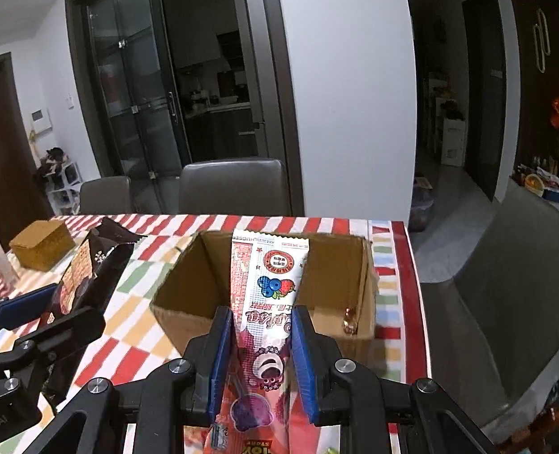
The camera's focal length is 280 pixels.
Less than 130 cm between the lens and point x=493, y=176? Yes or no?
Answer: No
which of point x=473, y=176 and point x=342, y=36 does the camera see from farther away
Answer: point x=473, y=176
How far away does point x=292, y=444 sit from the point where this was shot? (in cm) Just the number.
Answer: 25
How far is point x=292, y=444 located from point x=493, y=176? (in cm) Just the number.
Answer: 290
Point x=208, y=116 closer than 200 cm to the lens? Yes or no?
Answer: No
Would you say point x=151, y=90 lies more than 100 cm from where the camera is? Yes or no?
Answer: Yes
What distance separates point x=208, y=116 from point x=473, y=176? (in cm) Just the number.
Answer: 338
